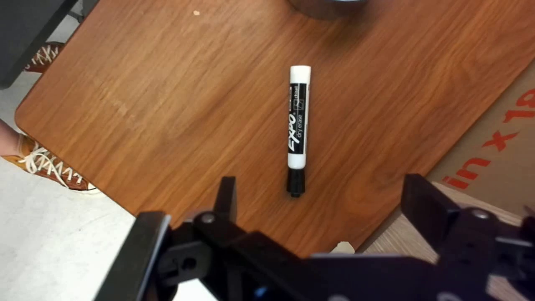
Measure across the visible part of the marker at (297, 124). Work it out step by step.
Physical size: about 11.9 cm
Opposite edges: (294, 197), (300, 65)
Size in the image = sqrt((300 - 294)^2 + (197 - 65)^2) = 132 px
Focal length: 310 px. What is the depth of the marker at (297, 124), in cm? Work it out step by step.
Depth = focal length * physical size / size in the image = 310 * 11.9 / 132 = 27.9 cm
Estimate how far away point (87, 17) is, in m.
0.274
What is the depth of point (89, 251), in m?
1.091
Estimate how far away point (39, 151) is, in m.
0.798
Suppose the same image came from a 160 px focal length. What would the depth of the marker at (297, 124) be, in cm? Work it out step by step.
Depth = focal length * physical size / size in the image = 160 * 11.9 / 132 = 14.4 cm
